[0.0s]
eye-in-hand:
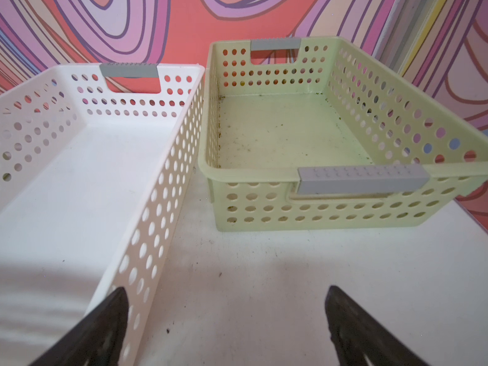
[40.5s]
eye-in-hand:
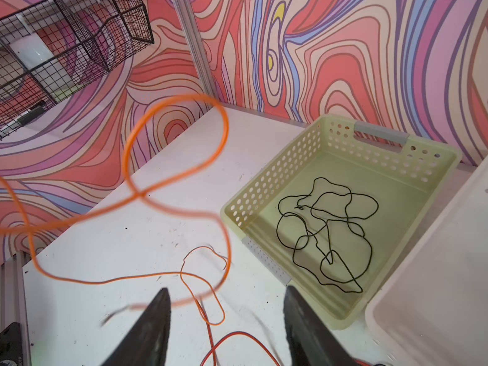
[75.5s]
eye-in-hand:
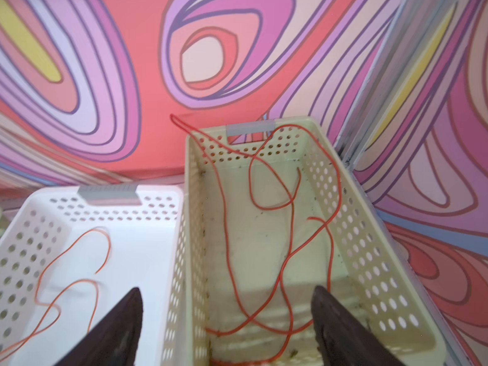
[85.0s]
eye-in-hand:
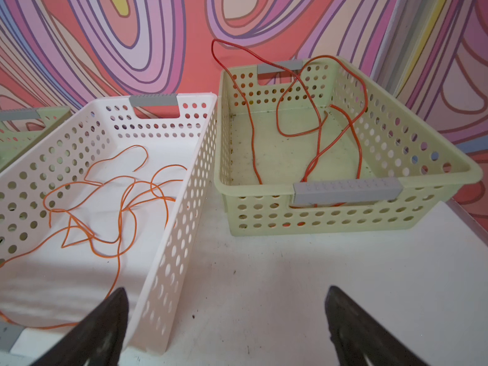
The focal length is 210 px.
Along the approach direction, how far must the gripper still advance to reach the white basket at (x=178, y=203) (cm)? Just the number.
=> 7.8
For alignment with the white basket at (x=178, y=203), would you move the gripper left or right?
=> left
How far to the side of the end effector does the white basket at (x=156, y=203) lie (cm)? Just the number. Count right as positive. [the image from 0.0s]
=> -4.2
